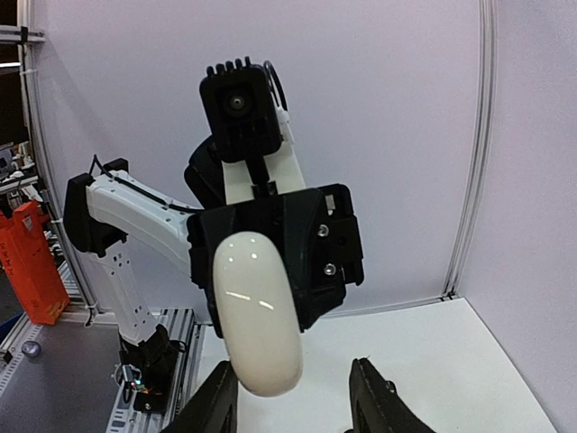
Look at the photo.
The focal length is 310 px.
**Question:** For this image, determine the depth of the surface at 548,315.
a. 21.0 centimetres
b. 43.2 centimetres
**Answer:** b

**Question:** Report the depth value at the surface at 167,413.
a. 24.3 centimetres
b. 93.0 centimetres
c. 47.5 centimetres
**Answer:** c

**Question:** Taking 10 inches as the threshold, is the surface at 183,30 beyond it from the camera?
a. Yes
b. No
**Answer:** a

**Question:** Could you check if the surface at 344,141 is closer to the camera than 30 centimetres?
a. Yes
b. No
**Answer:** b

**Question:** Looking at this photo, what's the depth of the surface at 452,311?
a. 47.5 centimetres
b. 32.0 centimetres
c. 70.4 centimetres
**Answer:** c

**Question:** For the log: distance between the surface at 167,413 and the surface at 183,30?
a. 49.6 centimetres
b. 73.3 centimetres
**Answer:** b

